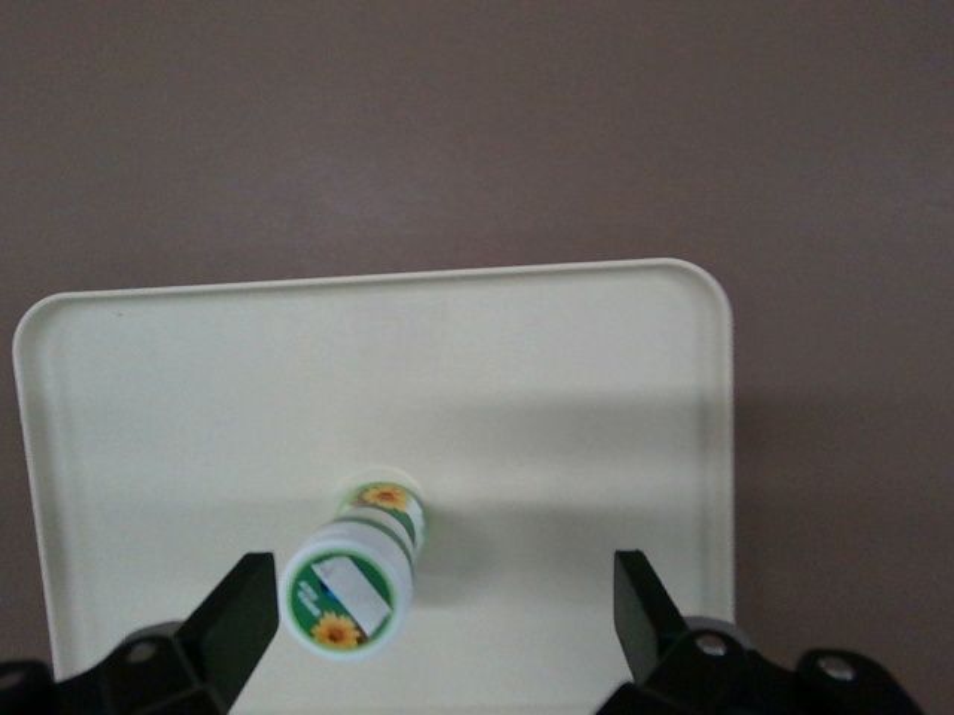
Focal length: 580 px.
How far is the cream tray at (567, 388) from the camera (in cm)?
32.0
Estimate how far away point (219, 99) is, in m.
0.304
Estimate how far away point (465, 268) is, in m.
0.306
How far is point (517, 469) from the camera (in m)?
0.313
